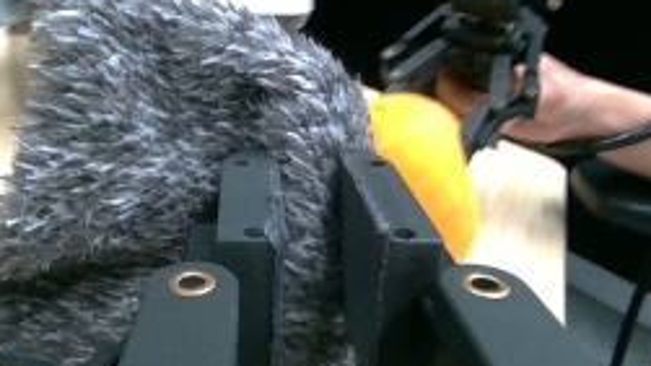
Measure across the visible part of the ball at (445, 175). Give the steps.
Real size ≈ 8.3 cm
Opposite edges: (387, 95), (479, 220)
Apparent size = √((479 - 387)² + (220 - 95)²) = 155 px
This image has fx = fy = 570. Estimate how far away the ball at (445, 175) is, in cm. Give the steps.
Depth = focal length × real size / apparent size = 570 × 8.3 / 155 = 30.5 cm
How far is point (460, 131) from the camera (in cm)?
31.9
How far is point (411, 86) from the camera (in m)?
0.372
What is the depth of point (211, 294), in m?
0.067
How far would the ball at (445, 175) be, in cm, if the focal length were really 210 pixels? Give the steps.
Depth = focal length × real size / apparent size = 210 × 8.3 / 155 = 11.2 cm
